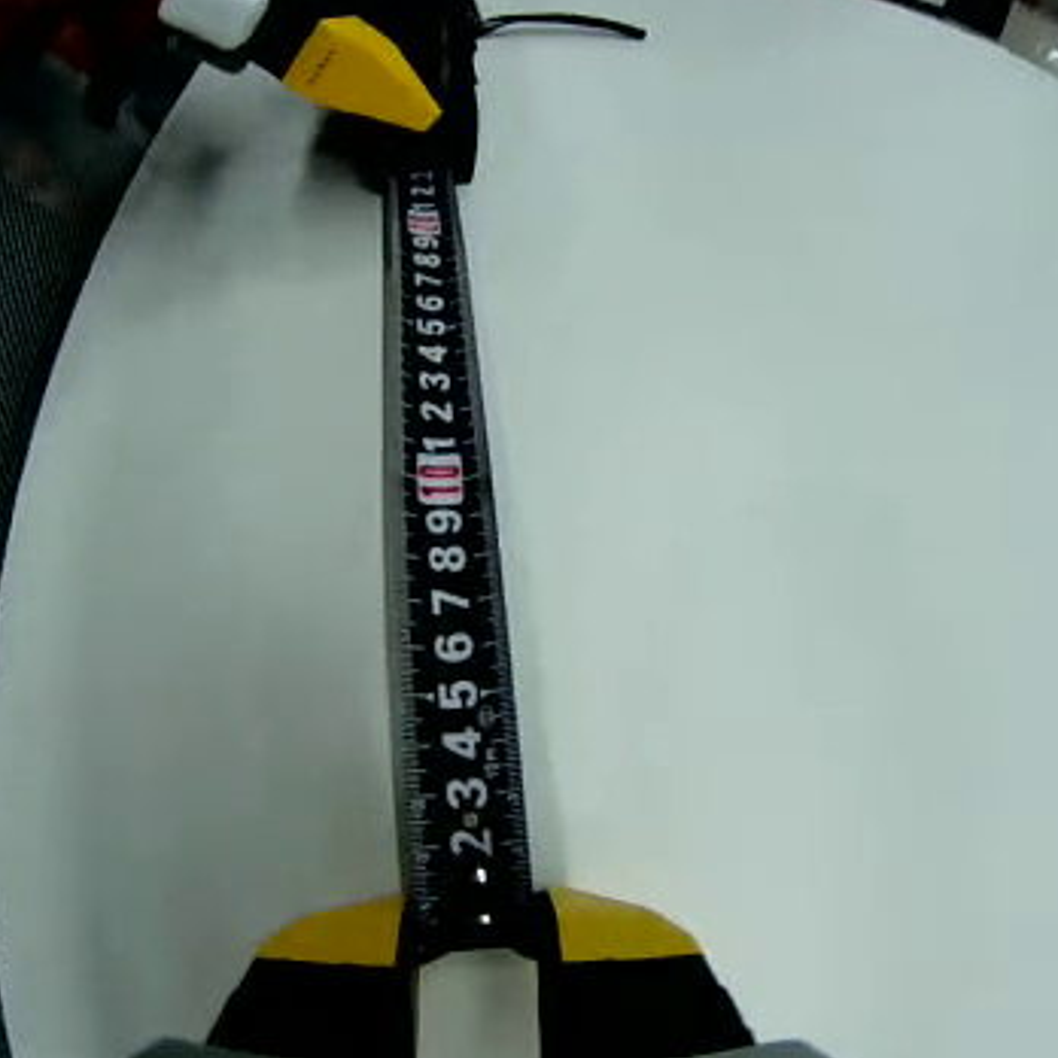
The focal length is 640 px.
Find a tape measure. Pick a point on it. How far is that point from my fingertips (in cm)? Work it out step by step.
Where the fingertips would meet: at (505, 886), depth ≈ 12.5 cm
Tape measure: at (457, 725), depth ≈ 12.2 cm
Ahead = object depth - fingertip depth = 12.2 - 12.5 = -0.3 cm
Right of the fingertips ≈ -1.0 cm
Down from the fingertips ≈ -3.6 cm
Distance = sqrt(ahead^2 + right^2 + down^2) = sqrt((-0.3)^2 + (-1.0)^2 + (-3.6)^2) = 3.7 cm
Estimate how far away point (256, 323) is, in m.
0.184
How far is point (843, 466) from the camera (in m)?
0.157
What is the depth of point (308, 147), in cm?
22.0
